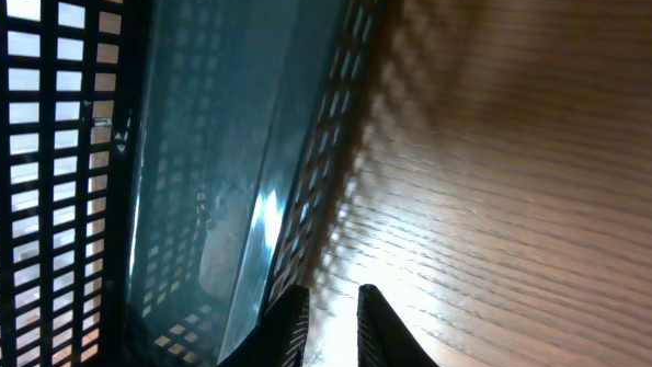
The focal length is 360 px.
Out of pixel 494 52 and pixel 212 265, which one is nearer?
pixel 494 52

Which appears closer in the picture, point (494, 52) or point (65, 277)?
point (494, 52)

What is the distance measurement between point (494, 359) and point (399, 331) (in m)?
0.107

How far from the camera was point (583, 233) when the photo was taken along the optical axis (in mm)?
126

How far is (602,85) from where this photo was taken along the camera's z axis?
4.46 inches

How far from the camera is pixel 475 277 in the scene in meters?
0.144

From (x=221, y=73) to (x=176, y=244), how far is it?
0.097 meters

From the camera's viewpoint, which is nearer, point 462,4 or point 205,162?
point 462,4

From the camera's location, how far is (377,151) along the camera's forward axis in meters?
0.145

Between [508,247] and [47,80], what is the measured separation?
0.198 metres

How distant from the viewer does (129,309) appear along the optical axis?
0.728 ft

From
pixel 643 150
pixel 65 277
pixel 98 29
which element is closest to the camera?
pixel 643 150

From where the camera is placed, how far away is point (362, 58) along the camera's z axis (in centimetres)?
13.4

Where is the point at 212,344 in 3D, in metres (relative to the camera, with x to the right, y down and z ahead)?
(-0.066, 0.093, 0.206)

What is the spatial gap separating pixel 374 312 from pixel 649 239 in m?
0.108

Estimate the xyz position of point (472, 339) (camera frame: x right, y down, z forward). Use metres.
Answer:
(0.063, 0.066, 0.150)

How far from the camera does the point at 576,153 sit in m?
0.121

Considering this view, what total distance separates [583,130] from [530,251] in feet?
0.155

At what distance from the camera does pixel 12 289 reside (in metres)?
0.162

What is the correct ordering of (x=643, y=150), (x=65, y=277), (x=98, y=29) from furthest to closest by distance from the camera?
(x=65, y=277), (x=98, y=29), (x=643, y=150)

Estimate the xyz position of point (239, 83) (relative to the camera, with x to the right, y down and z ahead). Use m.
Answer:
(-0.038, -0.044, 0.158)

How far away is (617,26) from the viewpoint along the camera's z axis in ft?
0.355

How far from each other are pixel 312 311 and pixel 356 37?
4.99 inches
